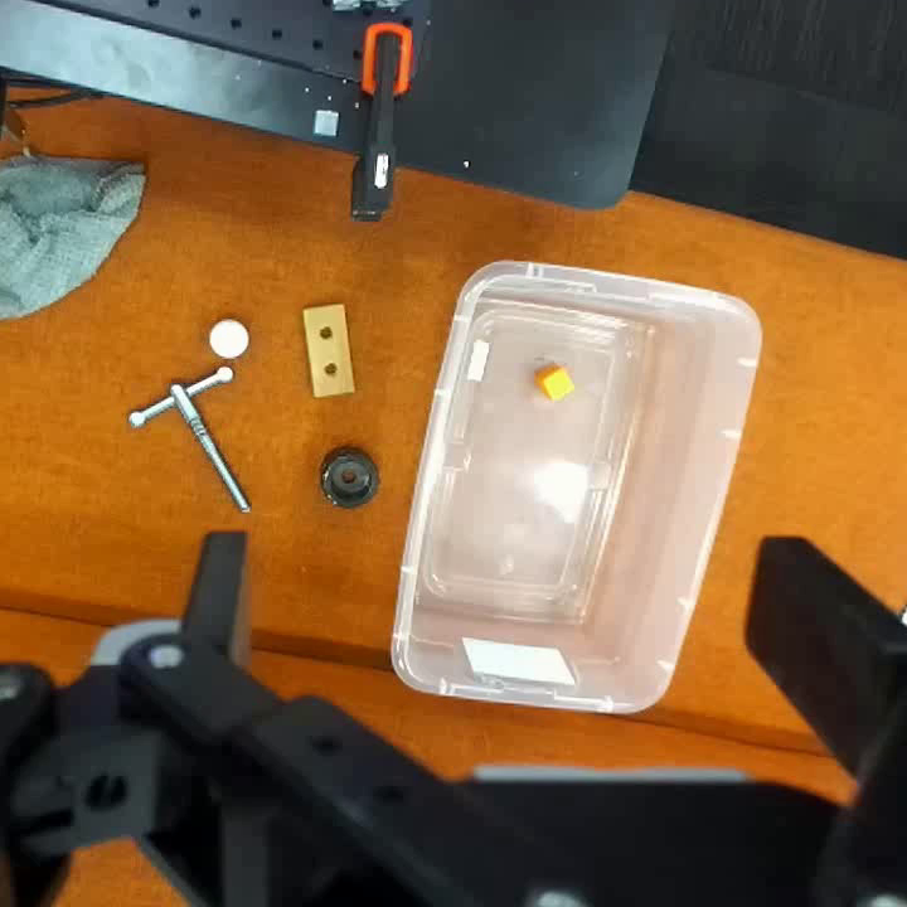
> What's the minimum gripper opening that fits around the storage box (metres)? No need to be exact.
Around 0.28 m across.
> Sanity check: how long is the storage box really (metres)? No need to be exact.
around 0.42 m
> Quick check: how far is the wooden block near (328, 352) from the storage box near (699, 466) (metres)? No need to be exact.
Roughly 0.37 m.
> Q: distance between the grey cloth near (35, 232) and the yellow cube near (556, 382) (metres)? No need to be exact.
About 0.51 m.
